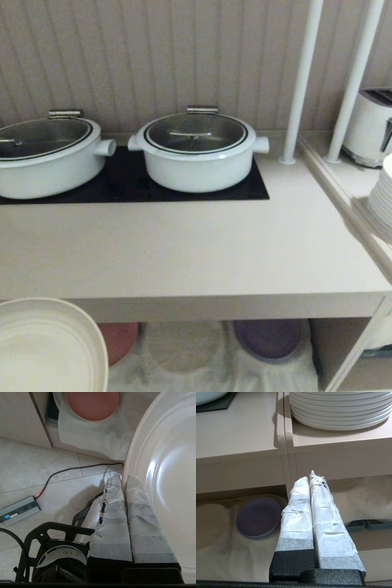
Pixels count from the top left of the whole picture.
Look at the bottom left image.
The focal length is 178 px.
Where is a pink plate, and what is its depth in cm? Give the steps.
Location: (92, 404)
Endpoints: (69, 406), (117, 406)
Size in pixels = 117 - 69 = 48 px
Actual size ≈ 17.8 cm
Distance from the camera = focal length × actual size / size in pixels = 178 × 17.8 / 48 = 66.0 cm
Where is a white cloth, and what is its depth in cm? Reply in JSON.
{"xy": [97, 435], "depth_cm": 69.7}
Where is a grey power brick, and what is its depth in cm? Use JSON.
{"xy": [19, 510], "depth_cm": 104.8}
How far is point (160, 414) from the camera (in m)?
0.143
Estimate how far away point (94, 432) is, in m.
0.684
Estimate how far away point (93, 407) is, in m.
0.661
